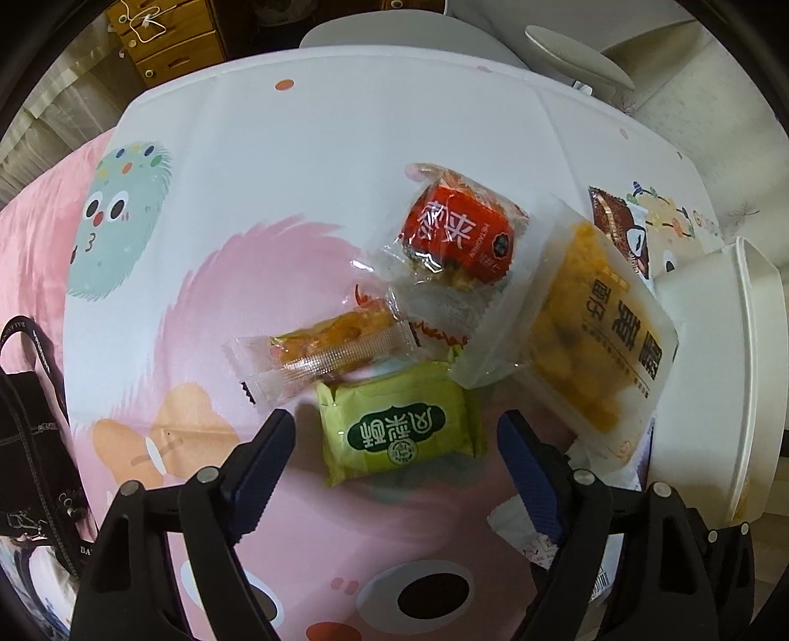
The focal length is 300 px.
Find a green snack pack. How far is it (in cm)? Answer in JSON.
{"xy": [412, 414], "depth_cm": 11.5}
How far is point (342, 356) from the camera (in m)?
0.12
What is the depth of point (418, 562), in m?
0.12
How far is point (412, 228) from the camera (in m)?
0.12
